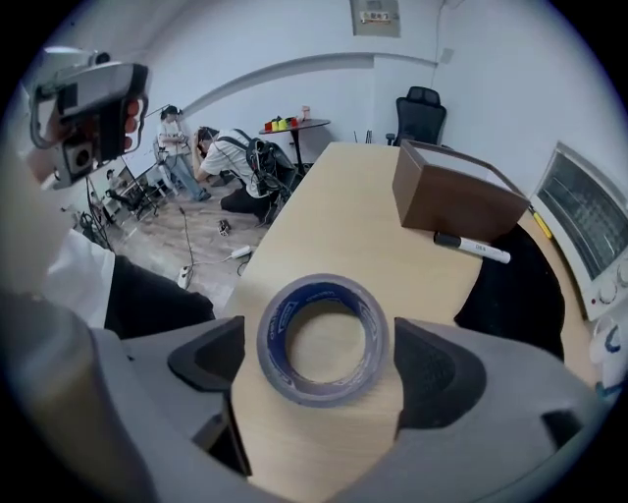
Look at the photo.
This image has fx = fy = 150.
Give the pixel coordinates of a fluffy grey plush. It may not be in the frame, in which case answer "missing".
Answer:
missing
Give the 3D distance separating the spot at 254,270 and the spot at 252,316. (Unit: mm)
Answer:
60 millimeters
